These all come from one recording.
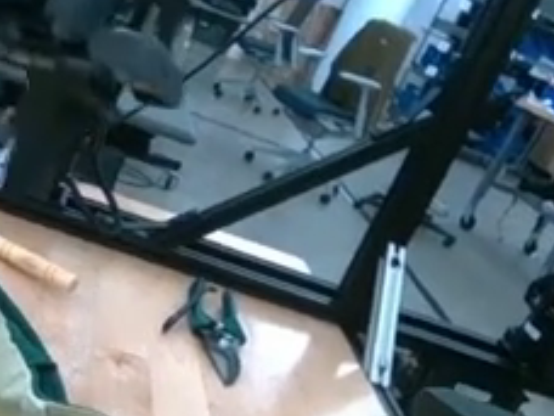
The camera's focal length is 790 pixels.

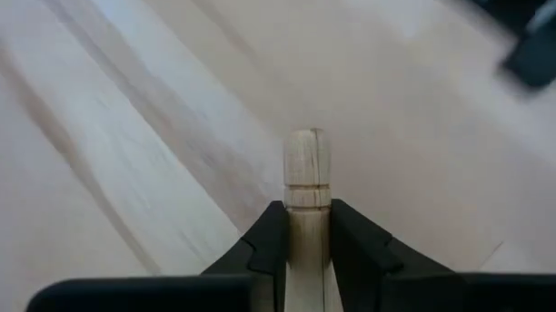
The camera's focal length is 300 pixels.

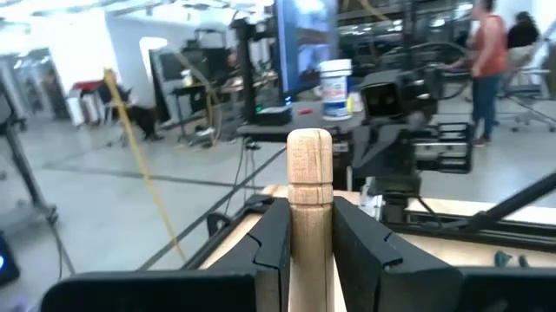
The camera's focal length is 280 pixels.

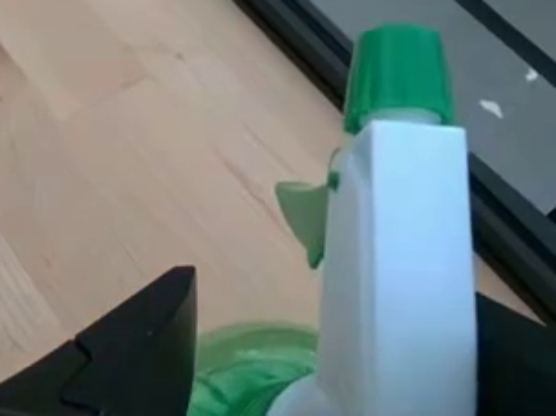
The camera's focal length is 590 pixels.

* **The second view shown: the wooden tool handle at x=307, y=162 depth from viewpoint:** 9.3 centimetres
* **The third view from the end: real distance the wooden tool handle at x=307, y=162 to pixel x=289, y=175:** 0.7 centimetres
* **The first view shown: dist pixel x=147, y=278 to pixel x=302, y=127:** 410.4 centimetres
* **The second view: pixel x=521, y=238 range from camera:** 13.6 centimetres
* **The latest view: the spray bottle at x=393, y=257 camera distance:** 8.0 centimetres
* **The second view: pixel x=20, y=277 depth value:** 14.0 centimetres
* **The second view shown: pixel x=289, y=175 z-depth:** 9.5 centimetres
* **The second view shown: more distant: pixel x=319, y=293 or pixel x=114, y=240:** pixel x=114, y=240
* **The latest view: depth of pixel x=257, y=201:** 25.7 centimetres
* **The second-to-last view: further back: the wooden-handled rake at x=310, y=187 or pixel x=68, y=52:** pixel x=68, y=52
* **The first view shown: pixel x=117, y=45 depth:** 39.5 centimetres
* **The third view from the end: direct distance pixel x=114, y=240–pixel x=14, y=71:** 12.1 centimetres
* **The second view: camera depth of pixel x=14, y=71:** 17.0 centimetres
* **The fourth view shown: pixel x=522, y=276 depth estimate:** 25.5 centimetres
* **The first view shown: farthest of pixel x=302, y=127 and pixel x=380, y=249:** pixel x=302, y=127
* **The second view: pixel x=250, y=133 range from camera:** 15.4 centimetres
